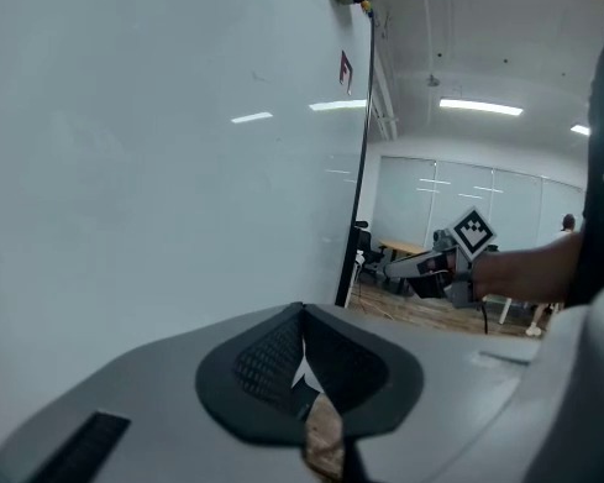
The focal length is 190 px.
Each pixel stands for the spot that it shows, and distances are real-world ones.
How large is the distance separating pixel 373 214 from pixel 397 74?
251.8cm

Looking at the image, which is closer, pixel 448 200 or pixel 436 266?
pixel 436 266

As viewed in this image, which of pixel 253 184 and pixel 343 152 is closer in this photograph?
pixel 253 184

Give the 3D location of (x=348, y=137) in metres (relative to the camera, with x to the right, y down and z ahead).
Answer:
(0.077, -0.165, 0.266)

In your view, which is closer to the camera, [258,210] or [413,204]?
[258,210]

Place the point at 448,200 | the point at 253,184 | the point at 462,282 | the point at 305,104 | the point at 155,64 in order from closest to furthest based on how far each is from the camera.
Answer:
1. the point at 155,64
2. the point at 253,184
3. the point at 305,104
4. the point at 462,282
5. the point at 448,200

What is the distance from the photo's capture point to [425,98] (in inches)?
94.38

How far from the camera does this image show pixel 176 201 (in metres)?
0.084

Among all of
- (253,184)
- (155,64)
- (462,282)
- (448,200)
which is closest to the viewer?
(155,64)

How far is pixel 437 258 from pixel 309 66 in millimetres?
329

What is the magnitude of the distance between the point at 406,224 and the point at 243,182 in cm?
368.2

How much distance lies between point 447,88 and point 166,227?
4036 millimetres

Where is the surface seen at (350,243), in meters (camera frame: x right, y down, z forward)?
(0.102, 0.006, 0.390)

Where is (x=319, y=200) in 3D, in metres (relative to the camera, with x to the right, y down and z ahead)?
(0.022, -0.050, 0.226)

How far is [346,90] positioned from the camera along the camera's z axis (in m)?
0.222

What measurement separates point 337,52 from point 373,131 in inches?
148.73

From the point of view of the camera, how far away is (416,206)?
121.74 inches

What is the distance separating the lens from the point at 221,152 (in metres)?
0.097

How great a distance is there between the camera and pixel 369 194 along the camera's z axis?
11.028 ft

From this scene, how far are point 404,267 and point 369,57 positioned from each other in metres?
0.459

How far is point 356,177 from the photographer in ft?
1.122

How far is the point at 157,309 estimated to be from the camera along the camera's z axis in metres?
0.088

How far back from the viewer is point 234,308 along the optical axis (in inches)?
5.65
